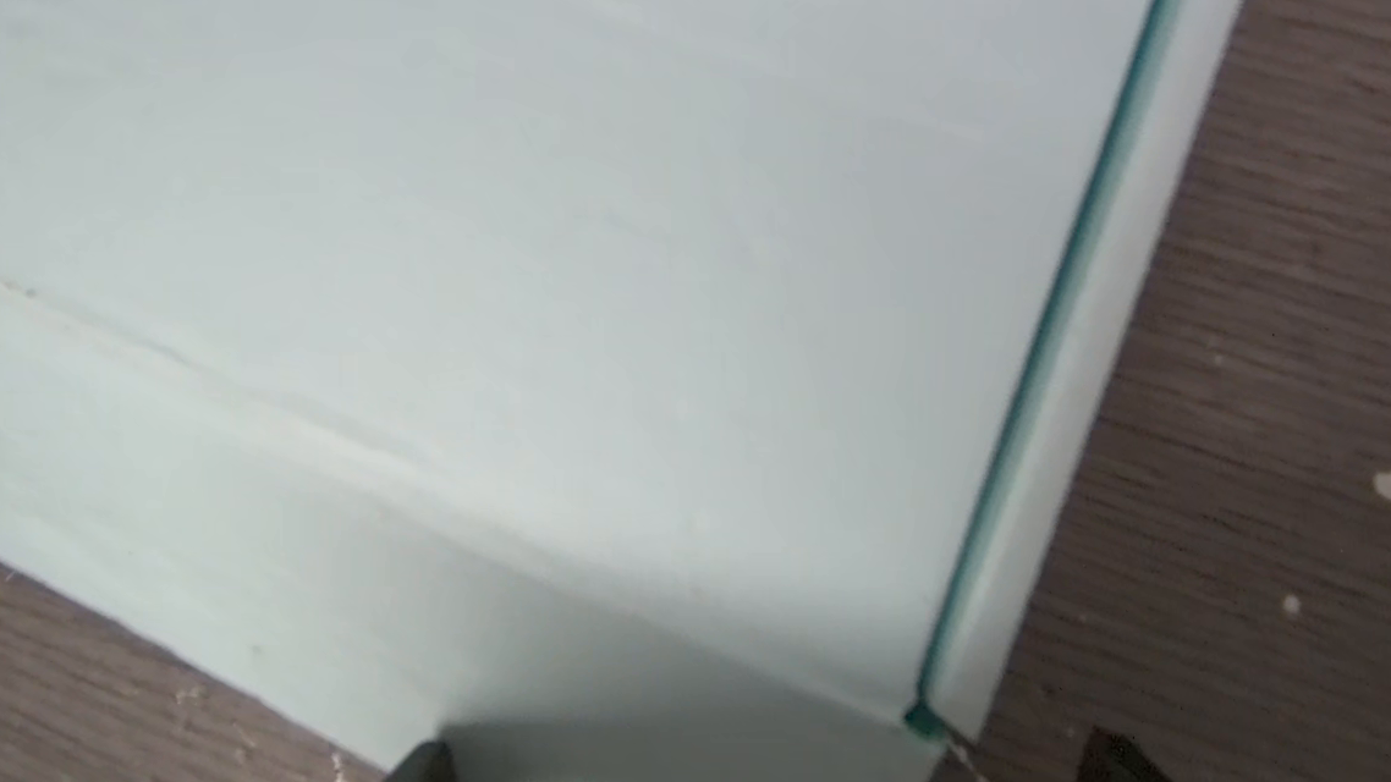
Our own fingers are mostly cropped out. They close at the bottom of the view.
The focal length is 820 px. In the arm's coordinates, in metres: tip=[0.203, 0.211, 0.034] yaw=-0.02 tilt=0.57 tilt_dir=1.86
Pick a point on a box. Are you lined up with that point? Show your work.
Box: pixel (513, 31)
Where the gripper would land: (765, 778)
Error right in the picture ≈ -0.024 m
Error up in the picture ≈ 0.078 m
Picture right, in the arm's axes = (cos(yaw), sin(yaw)) = (cos(-0.02), sin(-0.02)) = (1.000, -0.020)
Picture up, in the arm's axes = (-sin(yaw), cos(yaw)) = (0.020, 1.000)
Move = error right × picture right + error up × picture up = -0.024 × (1.000, -0.020) + 0.078 × (0.020, 1.000) = (-0.022, 0.078) m
Goal = tip + move = (0.203, 0.211) + (-0.022, 0.078) = (0.181, 0.289) m
Length of the move = √((-0.022)² + 0.078²) = 0.081 m
Lined up (within 0.02 m)? 0.081 ≥ 0.02, so no
